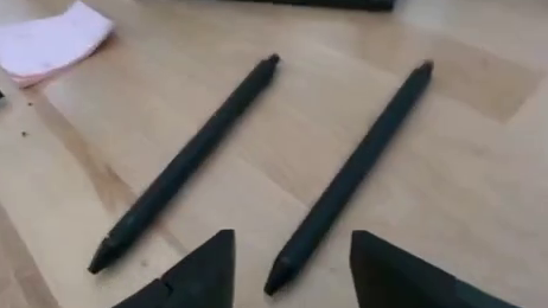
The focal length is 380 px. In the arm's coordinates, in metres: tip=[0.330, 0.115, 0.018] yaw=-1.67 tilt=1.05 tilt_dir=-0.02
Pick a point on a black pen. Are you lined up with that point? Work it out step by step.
Black pen: pixel (294, 255)
Where the gripper would land, going straight down: (298, 297)
Gap right in the picture ≈ 0.000 m
Gap up in the picture ≈ 0.013 m
Picture right, in the arm's axes = (cos(yaw), sin(yaw)) = (cos(-1.67), sin(-1.67)) = (-0.099, -0.995)
Picture up, in the arm's axes = (-sin(yaw), cos(yaw)) = (0.995, -0.099)
Move = gap right × picture right + gap up × picture up = 0.000 × (-0.099, -0.995) + 0.013 × (0.995, -0.099) = (0.013, -0.001) m
Target = tip + move = (0.330, 0.115) + (0.013, -0.001) = (0.343, 0.114) m
Length of the move = √(0.013² + (-0.001)²) = 0.013 m
Lined up (within 0.02 m)? 0.013 < 0.02, so yes
